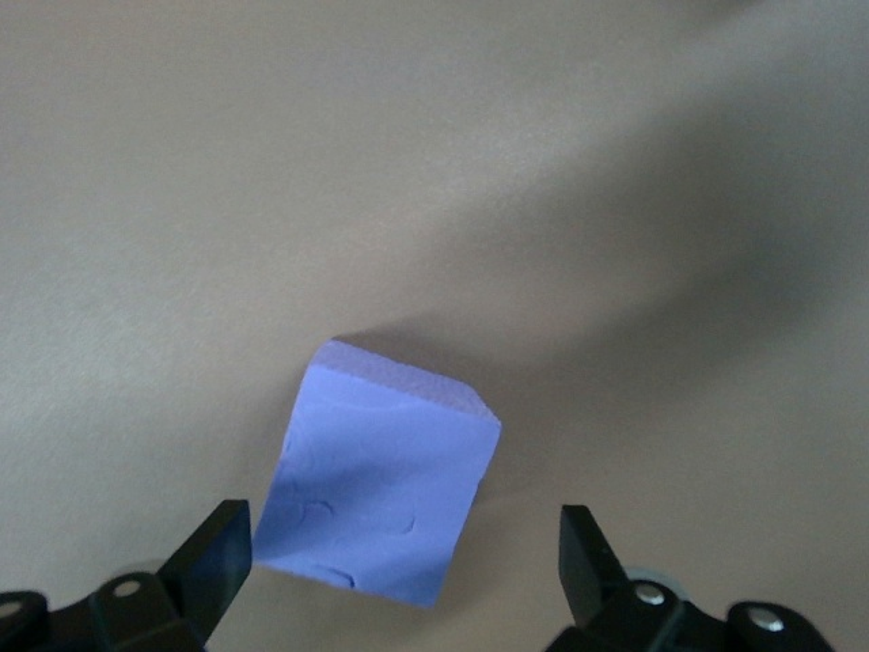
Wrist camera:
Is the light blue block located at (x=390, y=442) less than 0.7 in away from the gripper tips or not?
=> No
